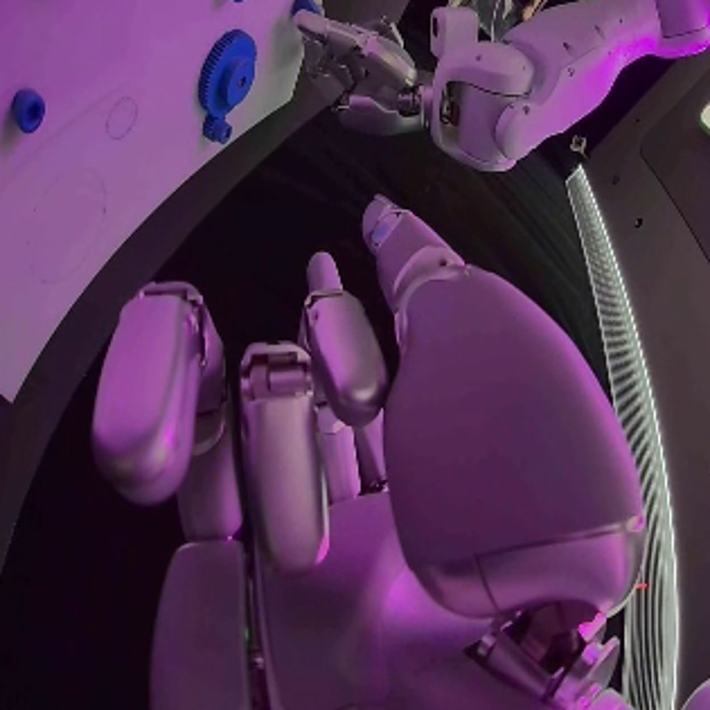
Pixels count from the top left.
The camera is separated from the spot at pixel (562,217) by 1.85 meters.
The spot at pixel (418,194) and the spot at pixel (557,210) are 1.54 meters apart.
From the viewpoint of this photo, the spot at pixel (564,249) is 1.63 meters away.
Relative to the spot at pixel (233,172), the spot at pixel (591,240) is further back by 1.46 meters.
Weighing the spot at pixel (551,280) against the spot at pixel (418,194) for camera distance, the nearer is the spot at pixel (418,194).
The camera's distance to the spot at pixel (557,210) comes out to 1.85 meters.
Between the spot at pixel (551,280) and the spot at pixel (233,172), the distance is 1.57 meters.
